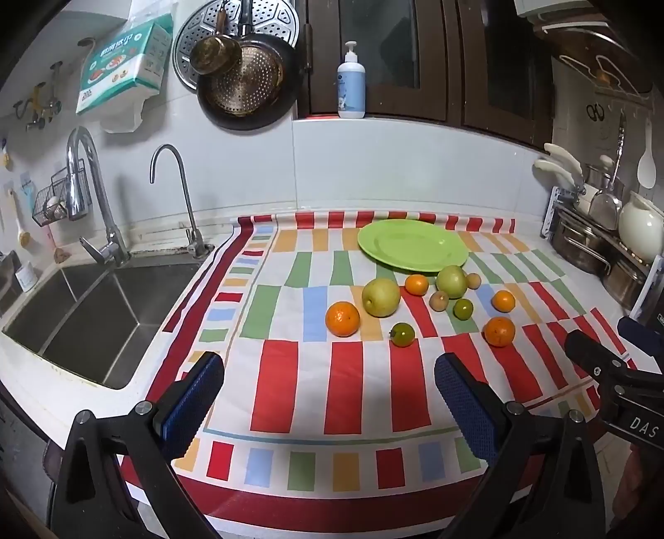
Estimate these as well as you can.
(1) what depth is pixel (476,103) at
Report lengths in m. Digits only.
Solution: 0.448
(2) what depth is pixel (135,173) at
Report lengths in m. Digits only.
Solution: 0.480
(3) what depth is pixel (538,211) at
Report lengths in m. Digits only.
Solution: 0.542
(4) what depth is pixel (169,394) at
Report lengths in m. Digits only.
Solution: 0.070
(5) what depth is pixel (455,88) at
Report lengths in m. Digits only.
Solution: 0.434
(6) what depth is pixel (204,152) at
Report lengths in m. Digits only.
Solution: 0.476
